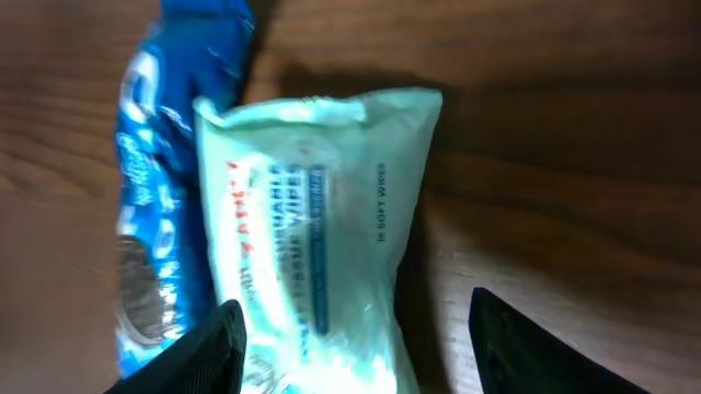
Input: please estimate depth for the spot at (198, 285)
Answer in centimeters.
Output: ~14.4 cm
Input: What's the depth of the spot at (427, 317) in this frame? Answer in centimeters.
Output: ~12.6 cm
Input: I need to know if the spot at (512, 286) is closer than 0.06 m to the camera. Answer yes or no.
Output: no
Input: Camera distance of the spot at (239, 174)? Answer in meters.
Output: ~0.106 m
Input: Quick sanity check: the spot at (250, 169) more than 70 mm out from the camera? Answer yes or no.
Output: yes
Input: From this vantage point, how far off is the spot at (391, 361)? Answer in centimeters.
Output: ~10.1 cm
